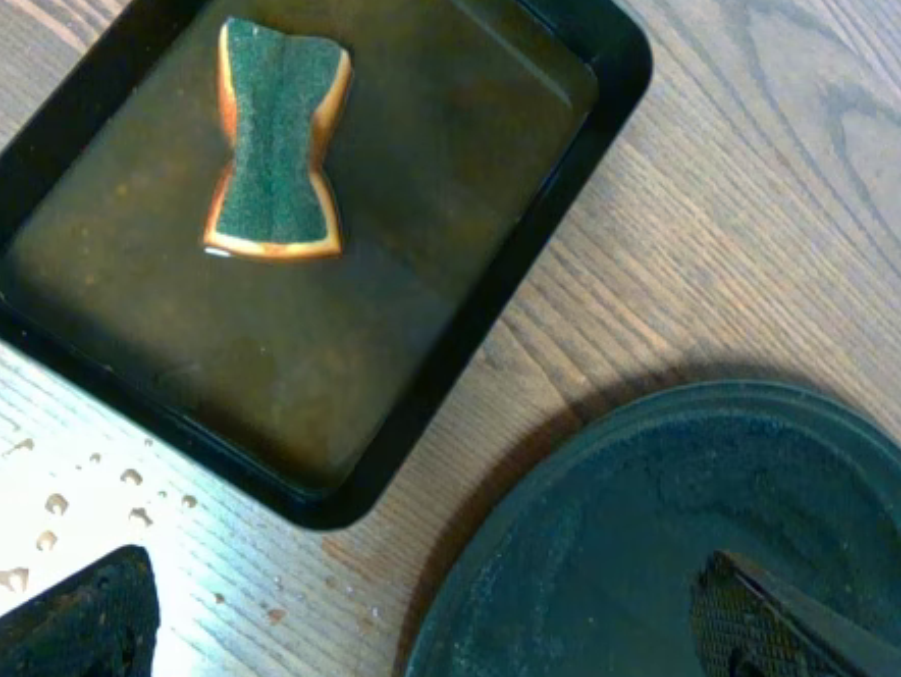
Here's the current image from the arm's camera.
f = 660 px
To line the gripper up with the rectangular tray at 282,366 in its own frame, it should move 0.063 m to the left and 0.064 m down.
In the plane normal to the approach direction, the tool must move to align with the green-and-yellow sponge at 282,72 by 0.059 m to the left and 0.055 m up.
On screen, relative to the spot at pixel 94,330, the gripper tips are lower.
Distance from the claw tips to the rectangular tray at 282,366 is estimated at 0.210 m.
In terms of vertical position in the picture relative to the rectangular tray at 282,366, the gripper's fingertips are further down.
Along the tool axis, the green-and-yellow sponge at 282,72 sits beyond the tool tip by 0.222 m.
